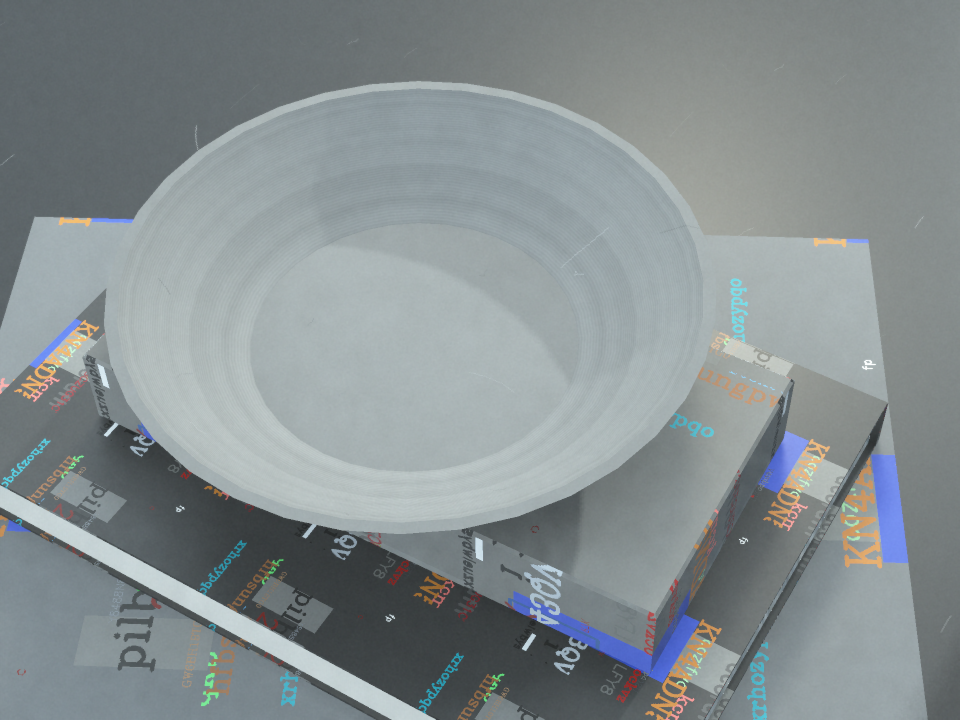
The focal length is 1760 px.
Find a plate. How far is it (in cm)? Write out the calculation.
Pixel: (410, 307)
Opposite edges: (105, 307), (715, 307)
Size in pixels = 715 − 105 = 610 px
Real size ≈ 14.4 cm
Depth = focal length × real size / size in pixels = 1760 × 14.4 / 610 = 41.5 cm
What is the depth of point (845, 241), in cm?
52.0
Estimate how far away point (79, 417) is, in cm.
45.9
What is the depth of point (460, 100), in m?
0.464
